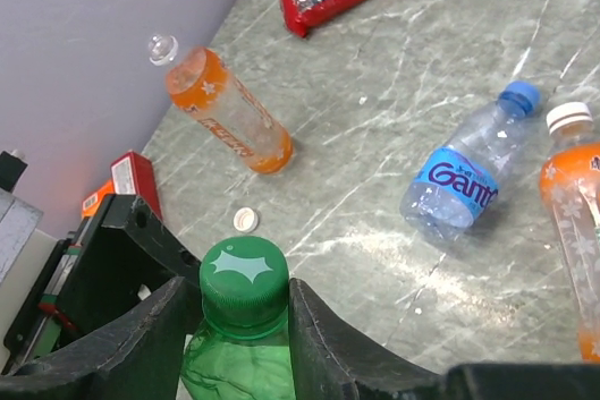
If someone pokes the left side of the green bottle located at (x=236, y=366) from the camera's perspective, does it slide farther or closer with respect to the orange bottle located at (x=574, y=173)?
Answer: closer
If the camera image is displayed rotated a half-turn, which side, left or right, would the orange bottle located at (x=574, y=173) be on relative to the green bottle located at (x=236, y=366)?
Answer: left
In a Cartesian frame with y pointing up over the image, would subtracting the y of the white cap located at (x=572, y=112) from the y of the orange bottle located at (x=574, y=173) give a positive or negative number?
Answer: negative
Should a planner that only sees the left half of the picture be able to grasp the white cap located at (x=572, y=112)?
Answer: no
